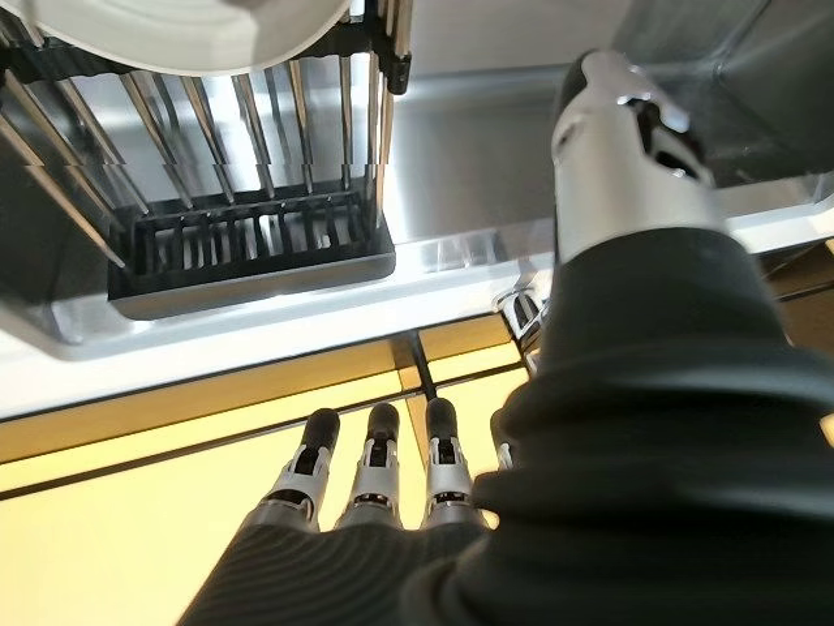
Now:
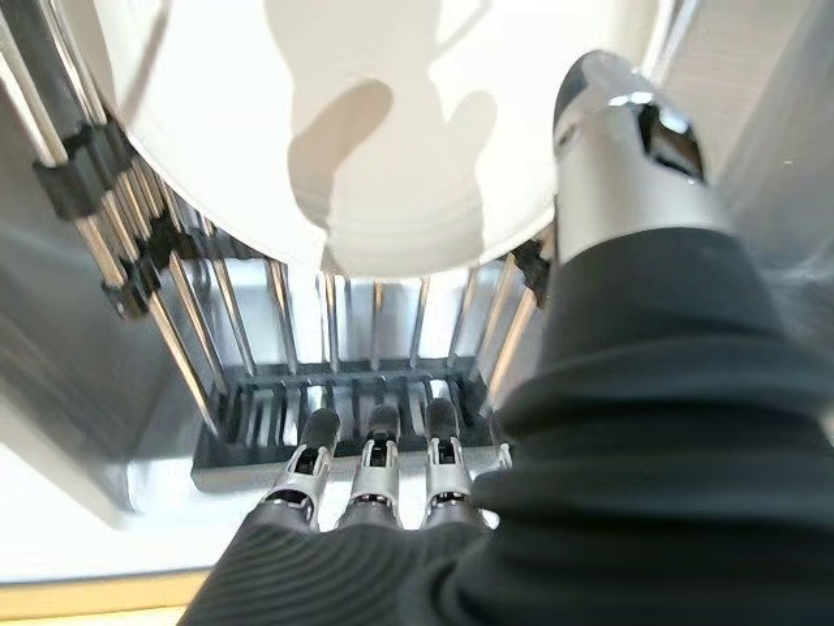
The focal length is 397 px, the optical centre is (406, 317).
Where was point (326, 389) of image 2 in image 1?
[227, 222]
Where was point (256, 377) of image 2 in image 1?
[152, 215]
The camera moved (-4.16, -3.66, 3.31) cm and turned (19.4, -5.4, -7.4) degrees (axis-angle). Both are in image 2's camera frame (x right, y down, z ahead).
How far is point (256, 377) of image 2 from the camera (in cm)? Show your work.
Match in image 1: (152, 215)
Lens distortion: small
Without the rotation = (152, 215) rotated by (-19.4, 5.4, 7.4) degrees = (216, 326)
Parallax in y = 326 - 377 = -51 px
Pixels from centre = 326 - 317 = 9 px
Depth = (focal length * move down - pixels from centre * move ahead) / parallax = (397 * (-3.66) - 9 * 3.31) / (-51) = (-1453.02 - 29.79) / (-51) = -1482.81 / (-51) = 29.1 cm
